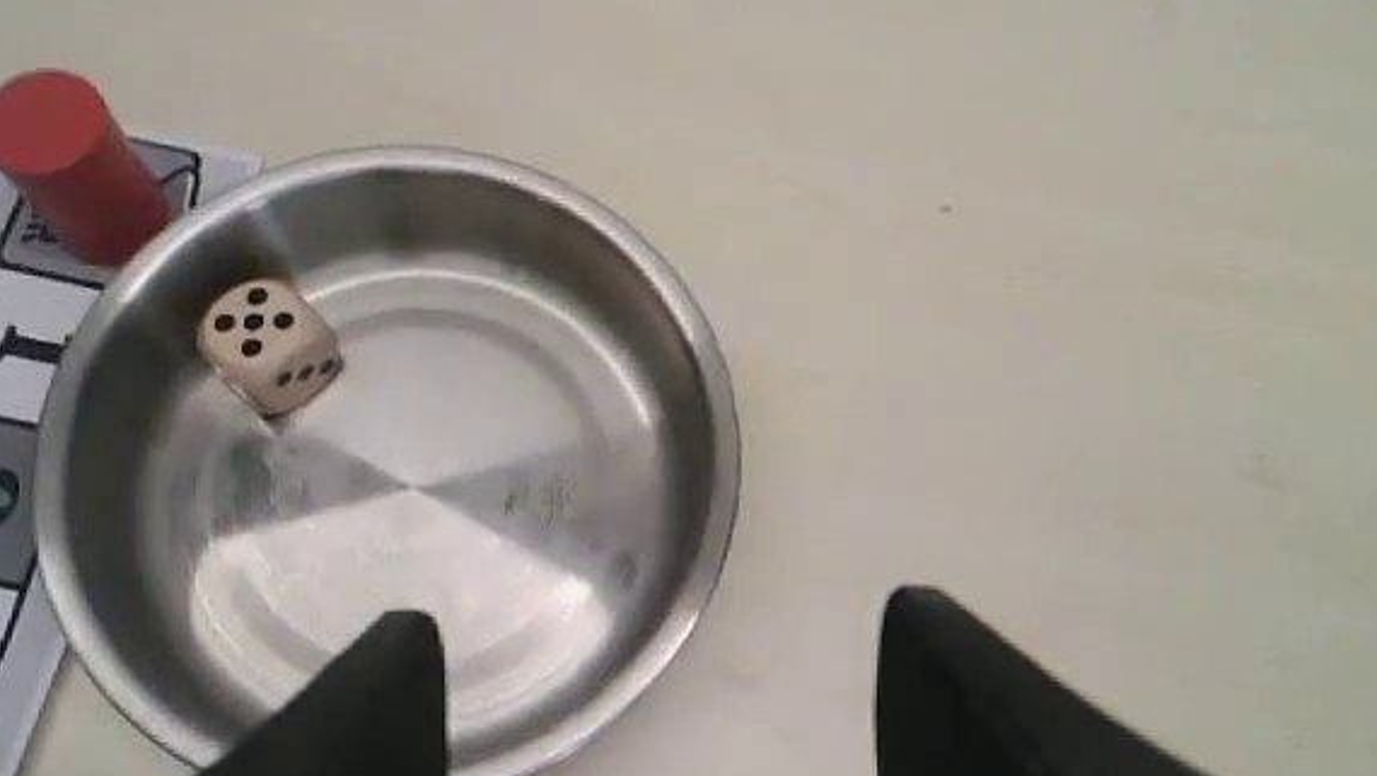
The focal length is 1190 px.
the steel bowl at (x=641, y=334) camera distance (metres)	0.35
the die at (x=269, y=344) real width (metres)	0.04
